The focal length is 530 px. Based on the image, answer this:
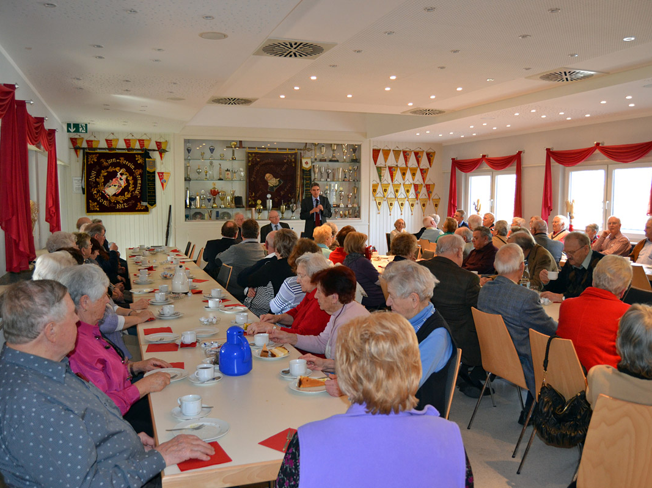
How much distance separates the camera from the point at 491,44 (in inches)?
222

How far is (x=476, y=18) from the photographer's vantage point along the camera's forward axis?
4815mm

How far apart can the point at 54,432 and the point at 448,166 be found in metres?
13.6

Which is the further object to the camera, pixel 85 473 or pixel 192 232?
pixel 192 232

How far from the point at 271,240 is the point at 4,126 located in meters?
2.54

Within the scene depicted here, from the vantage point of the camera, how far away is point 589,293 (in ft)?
10.8

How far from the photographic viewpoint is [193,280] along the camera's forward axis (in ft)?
19.4

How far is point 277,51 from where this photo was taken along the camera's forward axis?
19.1ft

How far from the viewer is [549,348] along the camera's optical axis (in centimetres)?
307

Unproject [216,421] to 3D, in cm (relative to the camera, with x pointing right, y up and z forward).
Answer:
(-43, -70, 208)

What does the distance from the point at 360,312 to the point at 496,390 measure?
229cm

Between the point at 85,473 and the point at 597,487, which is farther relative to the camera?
the point at 597,487

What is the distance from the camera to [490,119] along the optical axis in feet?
32.9

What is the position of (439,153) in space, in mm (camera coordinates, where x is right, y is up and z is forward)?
(3103, 2477, 14521)

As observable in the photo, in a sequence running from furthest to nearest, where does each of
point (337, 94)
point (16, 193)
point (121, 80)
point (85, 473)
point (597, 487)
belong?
point (337, 94) > point (121, 80) > point (16, 193) > point (597, 487) > point (85, 473)

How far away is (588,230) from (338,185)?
6363mm

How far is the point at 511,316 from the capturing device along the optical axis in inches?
146

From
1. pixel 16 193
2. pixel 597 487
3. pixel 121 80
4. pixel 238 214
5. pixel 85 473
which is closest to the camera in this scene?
pixel 85 473

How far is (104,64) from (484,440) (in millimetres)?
5199

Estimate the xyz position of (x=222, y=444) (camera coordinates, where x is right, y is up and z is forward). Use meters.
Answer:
(-0.37, -0.73, 1.93)

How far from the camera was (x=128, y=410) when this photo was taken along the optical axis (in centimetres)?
262

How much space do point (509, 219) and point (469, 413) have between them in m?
9.38

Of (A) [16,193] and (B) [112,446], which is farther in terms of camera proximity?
(A) [16,193]
